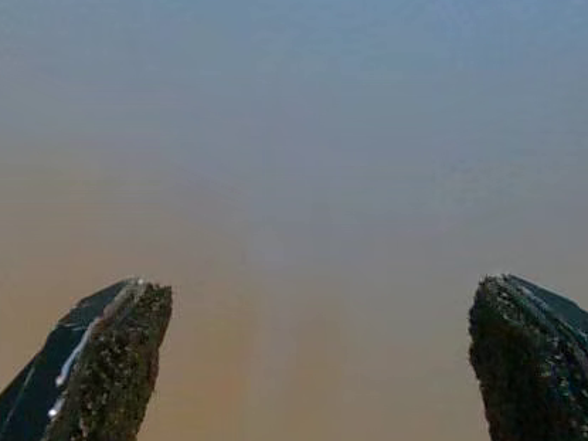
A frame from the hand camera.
quick q: the spot at (24, 396) farther from cam than the spot at (532, 287)? Reply YES or NO.
NO.
Which has the lower depth value, the spot at (214, 50) or the spot at (64, 427)?
The spot at (64, 427).
How long would a straight line from the spot at (64, 427) to the spot at (214, 50) be?
152 mm.
I need to know which of the spot at (529, 301) and the spot at (261, 168) is farther from the camera.
The spot at (261, 168).
Length of the straight line joining the spot at (24, 396) and the spot at (89, 404)?
9 mm.
